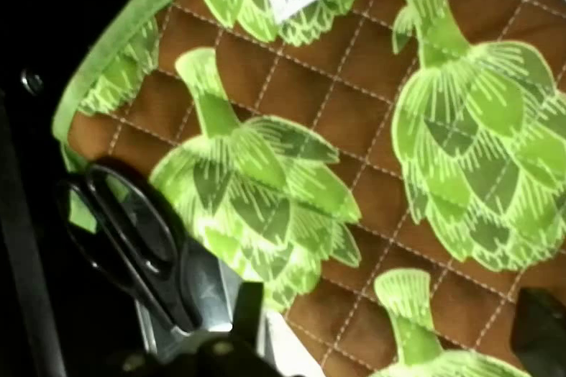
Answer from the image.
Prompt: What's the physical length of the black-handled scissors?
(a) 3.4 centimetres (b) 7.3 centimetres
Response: b

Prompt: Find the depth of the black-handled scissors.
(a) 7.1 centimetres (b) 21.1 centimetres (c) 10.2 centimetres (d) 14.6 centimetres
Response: b

